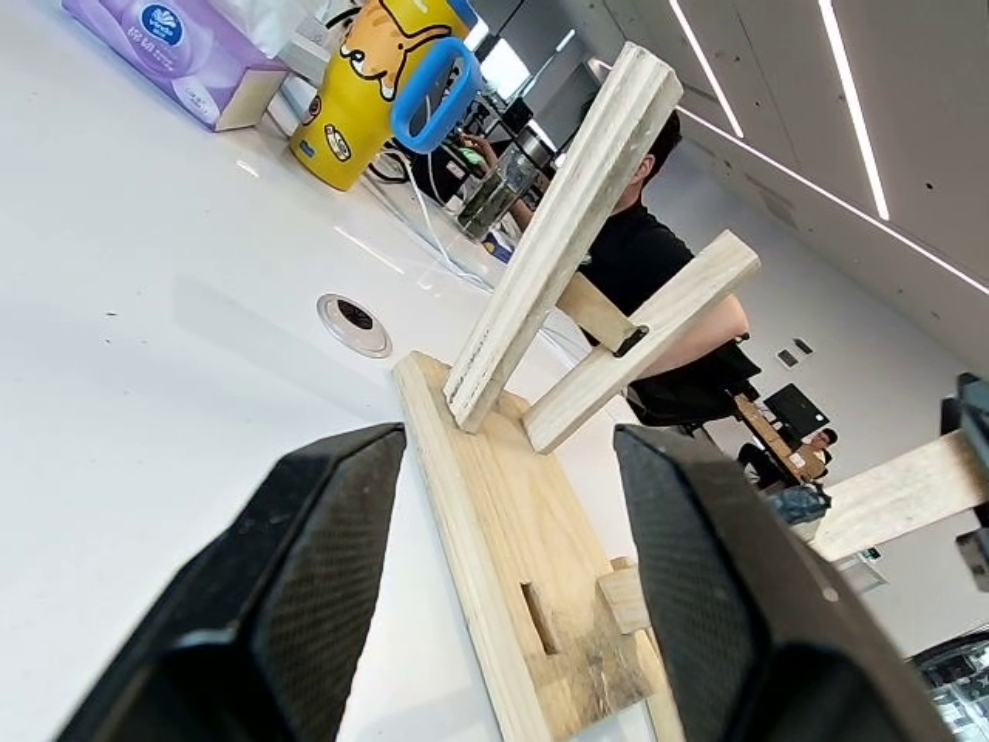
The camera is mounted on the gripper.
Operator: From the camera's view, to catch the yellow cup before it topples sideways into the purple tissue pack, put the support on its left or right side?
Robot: left
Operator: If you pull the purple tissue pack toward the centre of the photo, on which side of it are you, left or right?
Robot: right
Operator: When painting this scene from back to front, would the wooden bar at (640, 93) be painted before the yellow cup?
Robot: no
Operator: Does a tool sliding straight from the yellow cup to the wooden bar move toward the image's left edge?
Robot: no
